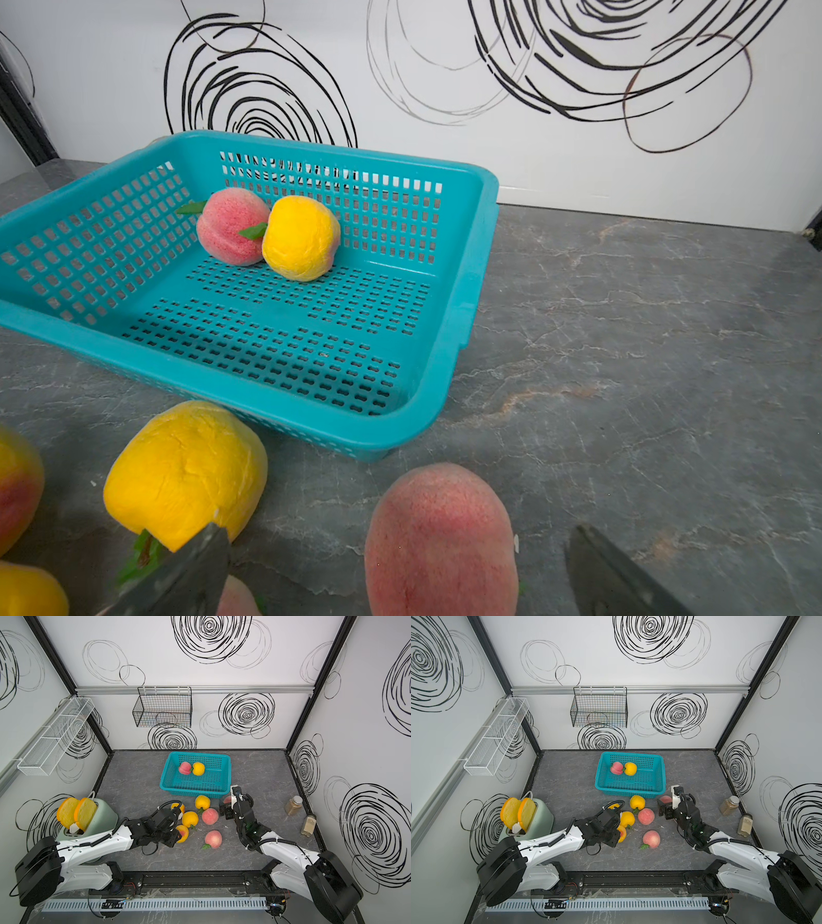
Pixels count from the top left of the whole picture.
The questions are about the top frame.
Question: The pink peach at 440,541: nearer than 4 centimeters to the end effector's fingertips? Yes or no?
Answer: No.

